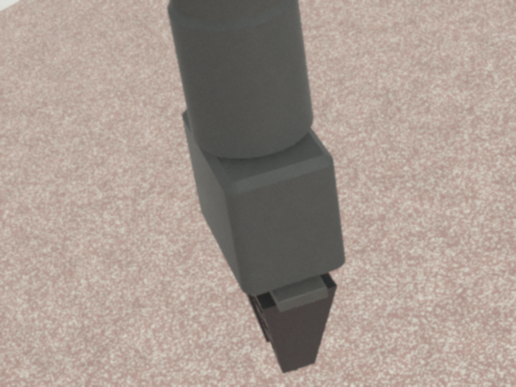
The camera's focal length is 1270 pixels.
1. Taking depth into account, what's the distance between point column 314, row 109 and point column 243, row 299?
Approx. 0.78m.
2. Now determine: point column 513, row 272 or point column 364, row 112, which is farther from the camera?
Point column 364, row 112.
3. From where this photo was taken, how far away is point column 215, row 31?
Approx. 0.49m.
